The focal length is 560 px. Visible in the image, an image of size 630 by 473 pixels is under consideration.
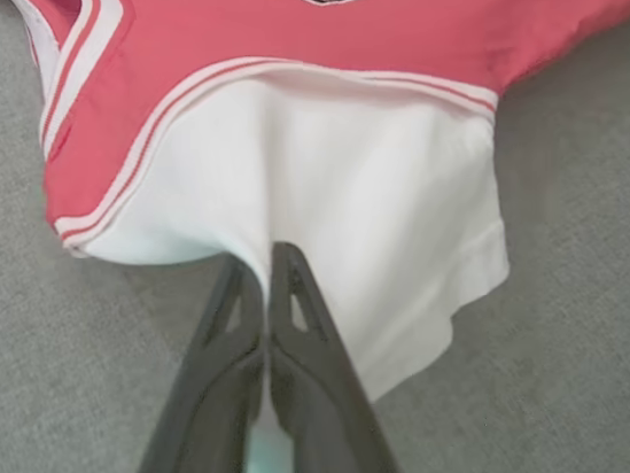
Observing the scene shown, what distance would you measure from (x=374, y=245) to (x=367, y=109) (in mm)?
48

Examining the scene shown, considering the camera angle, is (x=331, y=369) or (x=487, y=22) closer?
(x=331, y=369)

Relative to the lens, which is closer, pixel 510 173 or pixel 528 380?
pixel 528 380

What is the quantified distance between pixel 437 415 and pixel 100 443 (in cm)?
11.1

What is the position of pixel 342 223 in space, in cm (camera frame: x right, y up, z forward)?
(0.6, 0.3, 12.9)

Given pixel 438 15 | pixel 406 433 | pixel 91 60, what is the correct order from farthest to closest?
pixel 438 15 > pixel 91 60 > pixel 406 433

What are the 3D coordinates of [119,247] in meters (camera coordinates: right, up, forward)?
(-0.052, -0.003, 0.144)

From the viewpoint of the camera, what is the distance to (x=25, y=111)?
23.6 centimetres

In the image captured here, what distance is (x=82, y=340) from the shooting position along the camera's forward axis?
0.19m

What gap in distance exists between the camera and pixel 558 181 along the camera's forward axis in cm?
23.4

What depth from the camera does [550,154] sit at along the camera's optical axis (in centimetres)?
23.9

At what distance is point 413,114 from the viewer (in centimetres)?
16.0

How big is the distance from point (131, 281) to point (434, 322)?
0.371ft

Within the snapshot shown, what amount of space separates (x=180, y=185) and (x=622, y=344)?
0.17 meters

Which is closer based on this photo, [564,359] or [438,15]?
[564,359]

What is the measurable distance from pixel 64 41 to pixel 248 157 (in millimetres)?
147

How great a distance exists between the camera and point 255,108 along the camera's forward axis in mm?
140

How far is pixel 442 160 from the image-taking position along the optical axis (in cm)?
15.2

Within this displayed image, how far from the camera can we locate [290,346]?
3.15 inches

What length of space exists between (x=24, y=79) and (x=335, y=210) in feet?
0.63

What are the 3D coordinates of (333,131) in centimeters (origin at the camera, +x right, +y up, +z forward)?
(0.4, 2.7, 14.6)

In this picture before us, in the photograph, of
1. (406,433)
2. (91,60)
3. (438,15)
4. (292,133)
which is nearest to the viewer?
(292,133)

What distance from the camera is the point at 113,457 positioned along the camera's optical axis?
175 mm
